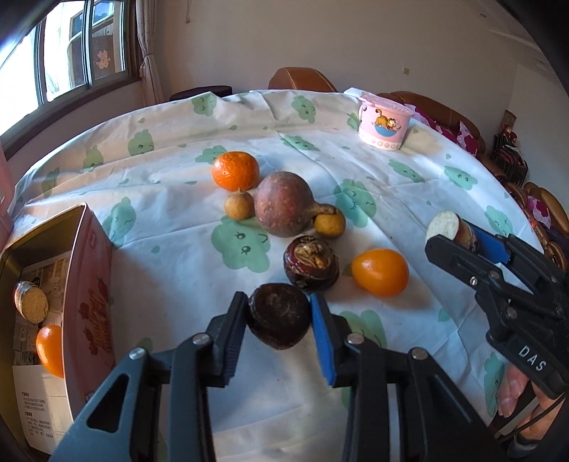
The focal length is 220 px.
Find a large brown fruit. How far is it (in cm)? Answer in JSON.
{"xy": [285, 204], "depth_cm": 14.0}
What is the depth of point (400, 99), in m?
1.724
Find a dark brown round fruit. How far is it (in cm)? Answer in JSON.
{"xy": [279, 315], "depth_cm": 10.2}
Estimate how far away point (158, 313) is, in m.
0.121
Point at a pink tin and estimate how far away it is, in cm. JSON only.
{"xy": [384, 117], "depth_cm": 28.3}
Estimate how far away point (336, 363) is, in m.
0.068
